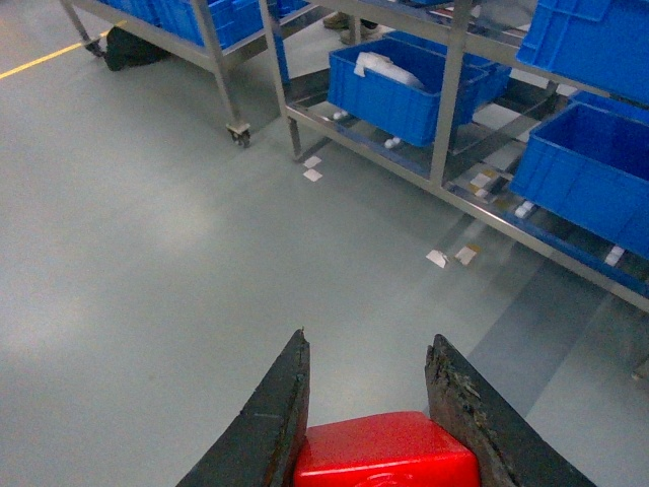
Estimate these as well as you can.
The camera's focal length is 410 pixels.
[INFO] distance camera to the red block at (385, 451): 7.7 centimeters
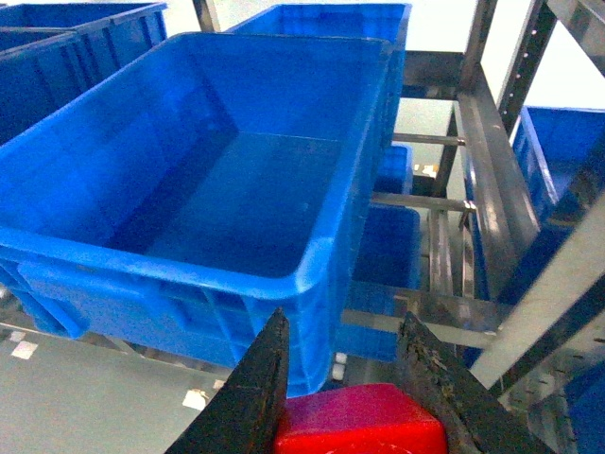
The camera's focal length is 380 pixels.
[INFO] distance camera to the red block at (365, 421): 7.4 centimeters
